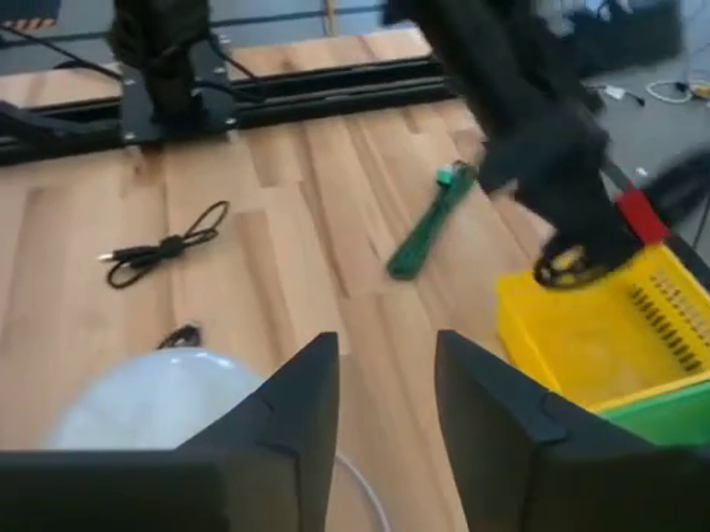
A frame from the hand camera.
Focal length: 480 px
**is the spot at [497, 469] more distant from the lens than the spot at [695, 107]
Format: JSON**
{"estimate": false}

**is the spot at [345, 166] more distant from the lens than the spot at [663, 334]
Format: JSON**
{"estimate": true}

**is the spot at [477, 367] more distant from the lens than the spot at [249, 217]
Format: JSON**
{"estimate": false}

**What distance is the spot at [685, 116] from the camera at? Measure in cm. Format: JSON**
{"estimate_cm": 205.4}

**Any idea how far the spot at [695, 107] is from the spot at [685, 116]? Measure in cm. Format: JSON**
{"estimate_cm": 9.7}

